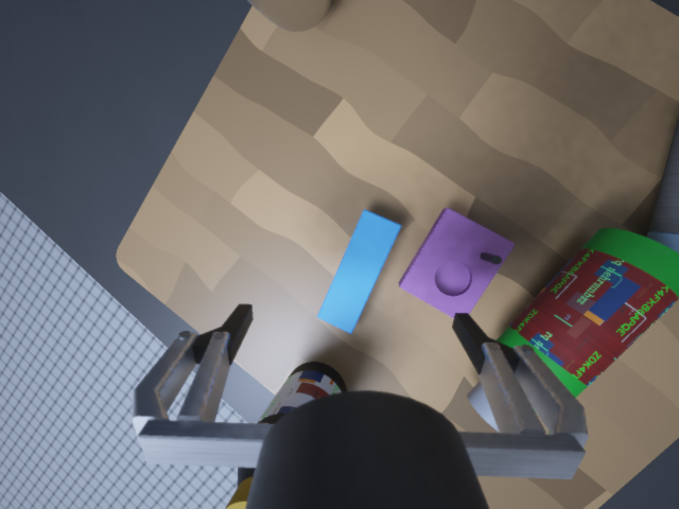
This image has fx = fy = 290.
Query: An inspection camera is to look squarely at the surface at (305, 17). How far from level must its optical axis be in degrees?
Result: 13
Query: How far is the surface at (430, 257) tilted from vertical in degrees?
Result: 90
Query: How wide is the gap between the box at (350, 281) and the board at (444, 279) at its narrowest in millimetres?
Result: 15
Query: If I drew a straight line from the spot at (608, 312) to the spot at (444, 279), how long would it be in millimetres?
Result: 83
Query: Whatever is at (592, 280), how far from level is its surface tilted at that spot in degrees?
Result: 51
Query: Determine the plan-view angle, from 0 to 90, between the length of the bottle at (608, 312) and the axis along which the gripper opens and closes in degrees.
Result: 56
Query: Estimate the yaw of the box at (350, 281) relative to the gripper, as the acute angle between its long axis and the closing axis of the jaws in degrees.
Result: 69
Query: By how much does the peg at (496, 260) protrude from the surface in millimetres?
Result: 23
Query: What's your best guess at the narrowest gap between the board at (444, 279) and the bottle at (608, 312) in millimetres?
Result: 22
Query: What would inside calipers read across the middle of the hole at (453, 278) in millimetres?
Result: 23
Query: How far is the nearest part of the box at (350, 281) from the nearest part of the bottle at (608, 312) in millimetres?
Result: 84
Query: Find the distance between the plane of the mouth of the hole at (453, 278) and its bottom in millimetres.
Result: 6
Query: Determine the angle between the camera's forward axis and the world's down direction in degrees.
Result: 11
